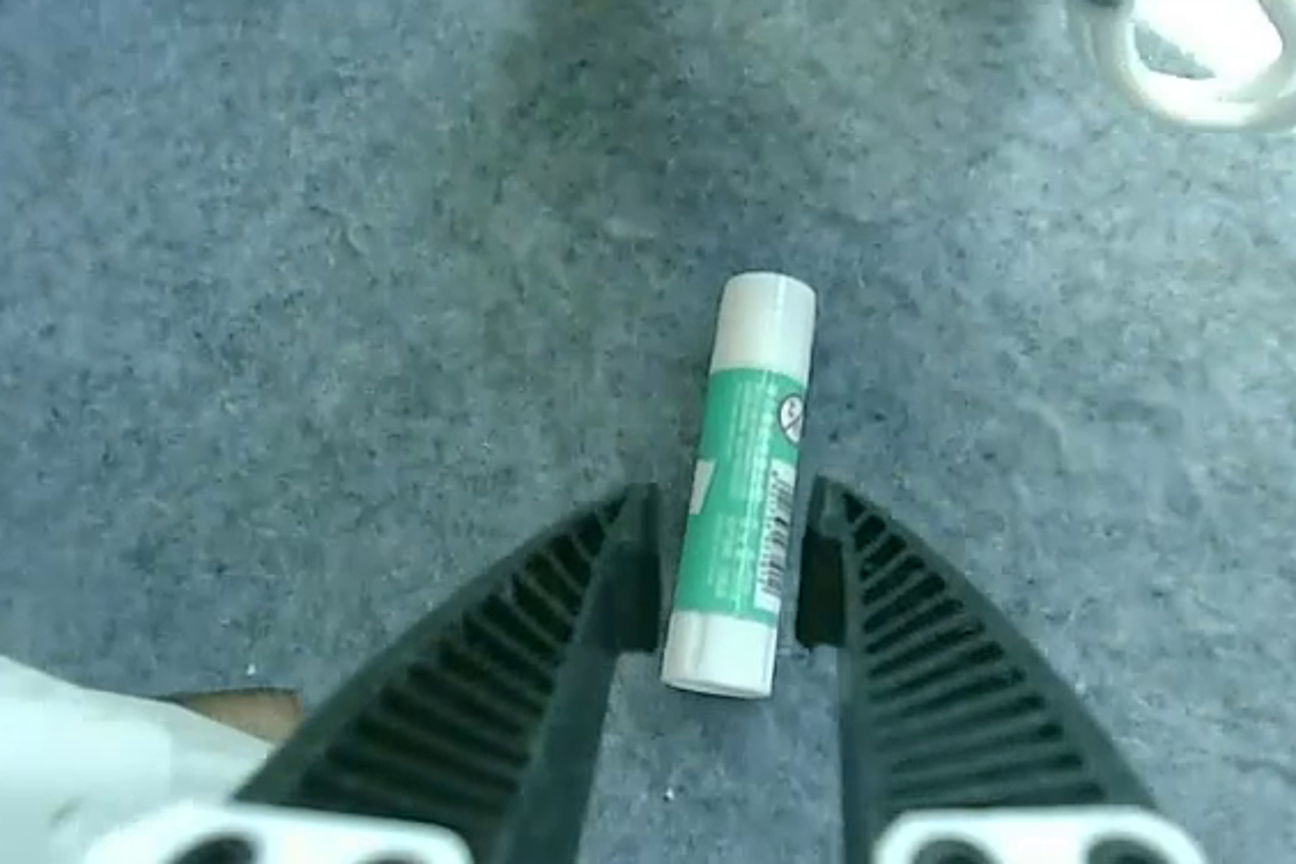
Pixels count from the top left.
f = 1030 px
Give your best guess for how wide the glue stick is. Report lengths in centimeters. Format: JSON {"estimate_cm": 2.0}
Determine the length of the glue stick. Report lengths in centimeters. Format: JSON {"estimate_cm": 8.1}
